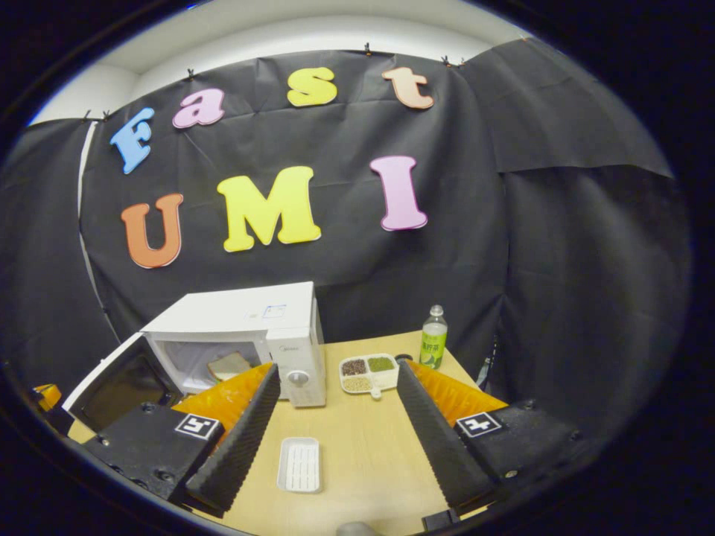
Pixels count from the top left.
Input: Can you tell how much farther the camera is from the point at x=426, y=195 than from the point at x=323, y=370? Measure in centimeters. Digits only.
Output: 24.6
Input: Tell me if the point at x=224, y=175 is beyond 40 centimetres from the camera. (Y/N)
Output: Y
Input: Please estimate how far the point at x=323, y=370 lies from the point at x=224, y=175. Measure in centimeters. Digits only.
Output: 79.7
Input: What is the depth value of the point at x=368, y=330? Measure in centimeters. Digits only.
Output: 86.8
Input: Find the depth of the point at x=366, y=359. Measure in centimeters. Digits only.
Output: 62.8
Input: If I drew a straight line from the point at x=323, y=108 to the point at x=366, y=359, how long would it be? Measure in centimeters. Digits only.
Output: 98.0
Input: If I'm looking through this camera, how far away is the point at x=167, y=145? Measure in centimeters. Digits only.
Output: 58.3
